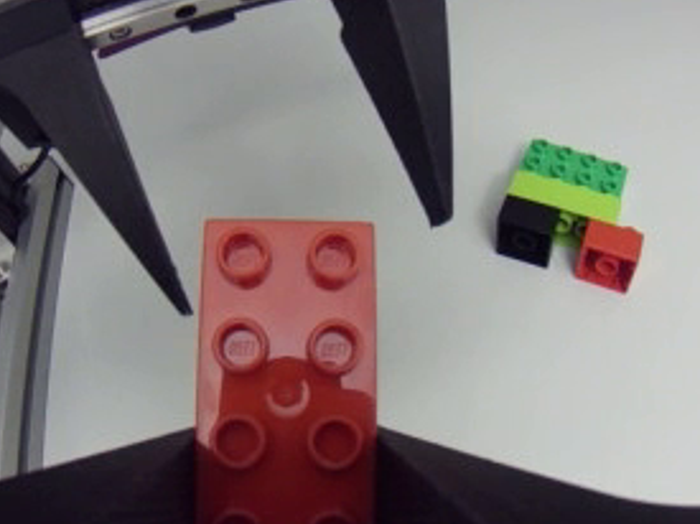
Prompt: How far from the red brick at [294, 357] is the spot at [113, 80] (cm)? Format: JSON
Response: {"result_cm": 52.1}

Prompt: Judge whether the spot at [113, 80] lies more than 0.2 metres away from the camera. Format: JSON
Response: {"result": true}

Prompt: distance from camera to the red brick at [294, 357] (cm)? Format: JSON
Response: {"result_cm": 9.7}

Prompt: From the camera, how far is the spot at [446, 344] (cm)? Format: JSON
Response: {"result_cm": 29.7}

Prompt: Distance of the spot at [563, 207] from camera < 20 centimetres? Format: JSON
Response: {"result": false}

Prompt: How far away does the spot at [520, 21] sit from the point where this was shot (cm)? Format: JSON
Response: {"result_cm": 45.4}

